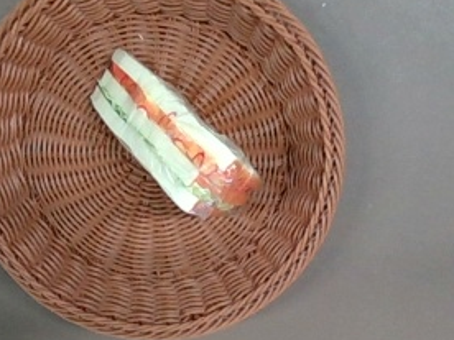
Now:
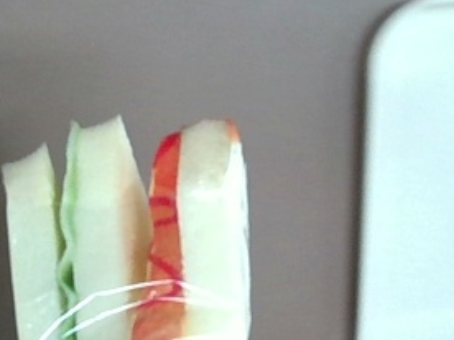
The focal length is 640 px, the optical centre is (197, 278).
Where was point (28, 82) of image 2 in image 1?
[399, 11]
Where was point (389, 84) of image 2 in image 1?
out of view
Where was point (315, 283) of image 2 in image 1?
out of view
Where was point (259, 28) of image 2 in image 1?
out of view
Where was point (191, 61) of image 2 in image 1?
out of view
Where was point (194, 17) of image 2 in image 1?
out of view
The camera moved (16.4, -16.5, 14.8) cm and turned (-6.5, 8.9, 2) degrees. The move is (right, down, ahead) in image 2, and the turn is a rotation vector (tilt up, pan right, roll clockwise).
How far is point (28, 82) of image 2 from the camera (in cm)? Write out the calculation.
Match in image 1: (399, 11)
Lens distortion: small
Without the rotation = (399, 11) rotated by (6.5, -8.9, -2) degrees = (291, -73)
Parallax in x = 291 - 28 = 263 px
Pixels from centre = 291 - 197 = 94 px
Depth = (focal length × move right - pixels from centre × move ahead) / parallax = (640 × 16.4 - 94 × 14.8) / 263 = (10496 - 1391.2) / 263 = 9104.8 / 263 = 34.6 cm
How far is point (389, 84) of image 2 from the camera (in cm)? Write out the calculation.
Match in image 1: out of view, so can't triangulate
Depth by eye ≈ 36.5 cm
